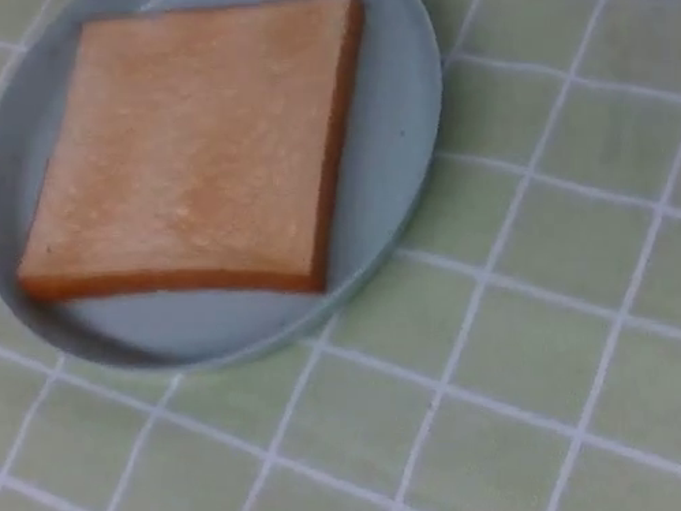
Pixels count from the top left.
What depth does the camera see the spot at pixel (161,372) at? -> 42.9 cm
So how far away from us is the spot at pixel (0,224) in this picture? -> 48.8 cm
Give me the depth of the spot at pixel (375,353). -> 41.6 cm
